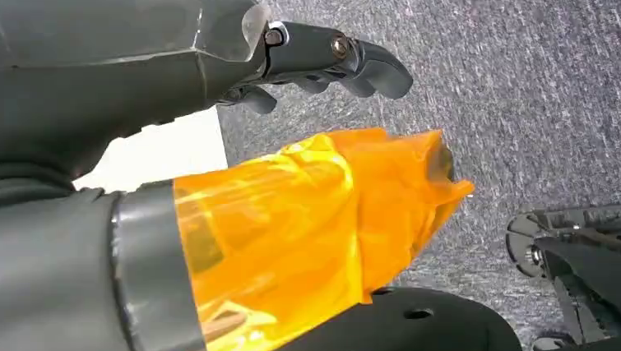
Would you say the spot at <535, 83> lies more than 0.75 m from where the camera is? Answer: no
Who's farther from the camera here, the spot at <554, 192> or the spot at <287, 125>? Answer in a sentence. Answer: Seen from the camera, of the spot at <554, 192> and the spot at <287, 125> the further one is the spot at <287, 125>.
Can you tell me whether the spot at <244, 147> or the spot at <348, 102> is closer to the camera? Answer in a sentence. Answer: Of the two, the spot at <244, 147> and the spot at <348, 102>, the one nearest the camera is the spot at <348, 102>.
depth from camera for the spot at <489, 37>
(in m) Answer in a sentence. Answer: Measured from the camera, the spot at <489, 37> is 0.507 m away.
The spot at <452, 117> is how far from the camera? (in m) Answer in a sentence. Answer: The range from the camera to the spot at <452, 117> is 0.556 m.
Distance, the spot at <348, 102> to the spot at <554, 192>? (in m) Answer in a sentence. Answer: The estimated distance from the spot at <554, 192> to the spot at <348, 102> is 0.392 m.
